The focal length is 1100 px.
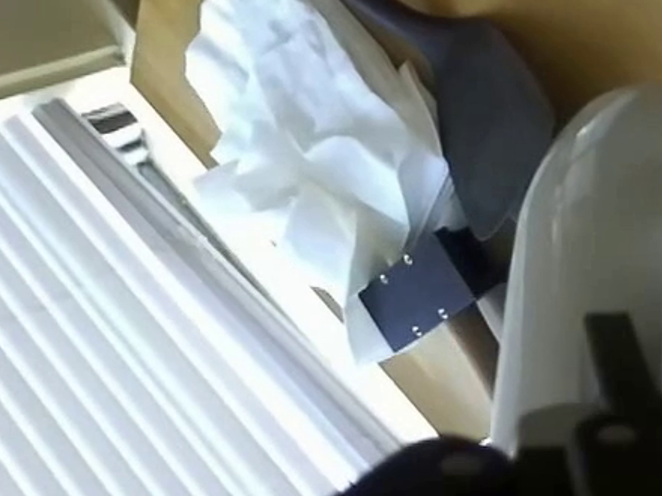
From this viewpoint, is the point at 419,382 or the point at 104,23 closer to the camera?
the point at 419,382

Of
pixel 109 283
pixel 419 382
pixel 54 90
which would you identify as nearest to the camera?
pixel 419 382

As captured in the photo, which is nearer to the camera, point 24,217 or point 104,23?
point 24,217

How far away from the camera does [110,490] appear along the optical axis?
0.752 meters

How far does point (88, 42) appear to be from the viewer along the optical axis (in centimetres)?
97.8

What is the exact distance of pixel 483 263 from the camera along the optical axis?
2.071ft

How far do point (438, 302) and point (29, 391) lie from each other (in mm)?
304

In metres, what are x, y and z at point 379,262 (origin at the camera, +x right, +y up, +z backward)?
(0.032, -0.009, -0.702)

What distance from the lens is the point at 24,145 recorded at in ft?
3.010

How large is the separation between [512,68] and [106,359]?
401 millimetres

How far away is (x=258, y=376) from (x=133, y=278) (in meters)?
0.124

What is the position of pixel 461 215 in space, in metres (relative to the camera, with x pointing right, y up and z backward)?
(0.075, 0.019, -0.630)

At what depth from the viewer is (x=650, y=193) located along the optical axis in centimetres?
17.0

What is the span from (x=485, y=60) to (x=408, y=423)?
32.1cm

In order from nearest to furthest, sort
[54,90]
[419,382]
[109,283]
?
[419,382] → [109,283] → [54,90]

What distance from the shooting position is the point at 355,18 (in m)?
0.646

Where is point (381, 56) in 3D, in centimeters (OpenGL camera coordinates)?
(3.0, 11.1, -63.8)

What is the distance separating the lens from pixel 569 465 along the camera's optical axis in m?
0.119

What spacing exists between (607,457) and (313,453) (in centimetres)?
69.7

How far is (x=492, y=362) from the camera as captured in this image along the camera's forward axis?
671 mm

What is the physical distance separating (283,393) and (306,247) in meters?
0.148

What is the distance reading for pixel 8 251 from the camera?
0.852m
